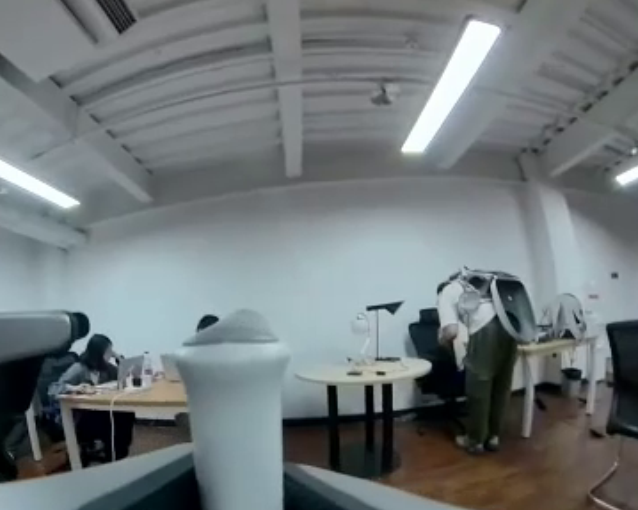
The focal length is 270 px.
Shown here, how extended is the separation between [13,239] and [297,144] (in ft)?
11.547

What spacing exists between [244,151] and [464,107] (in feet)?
7.022

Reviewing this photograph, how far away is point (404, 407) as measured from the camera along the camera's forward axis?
8.110ft

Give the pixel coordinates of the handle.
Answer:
(235, 439)

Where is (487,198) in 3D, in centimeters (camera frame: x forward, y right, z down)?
(313.8, 199.8, -72.5)

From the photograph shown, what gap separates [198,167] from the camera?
2826 millimetres

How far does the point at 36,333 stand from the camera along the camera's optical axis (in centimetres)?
9.4

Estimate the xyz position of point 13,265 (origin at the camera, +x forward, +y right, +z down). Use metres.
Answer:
(1.965, -3.588, -0.118)

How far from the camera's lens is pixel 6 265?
186.3cm

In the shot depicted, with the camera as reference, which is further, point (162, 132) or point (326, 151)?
point (326, 151)

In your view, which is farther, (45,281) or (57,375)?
(45,281)

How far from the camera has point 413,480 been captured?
132.9cm

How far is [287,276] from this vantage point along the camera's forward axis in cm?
267.4

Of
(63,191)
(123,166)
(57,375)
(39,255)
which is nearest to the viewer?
(57,375)

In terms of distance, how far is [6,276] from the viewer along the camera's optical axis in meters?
1.836

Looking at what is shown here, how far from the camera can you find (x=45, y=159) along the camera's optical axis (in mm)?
1791

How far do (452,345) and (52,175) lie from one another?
452.8 cm

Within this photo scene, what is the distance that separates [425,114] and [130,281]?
10.193 ft
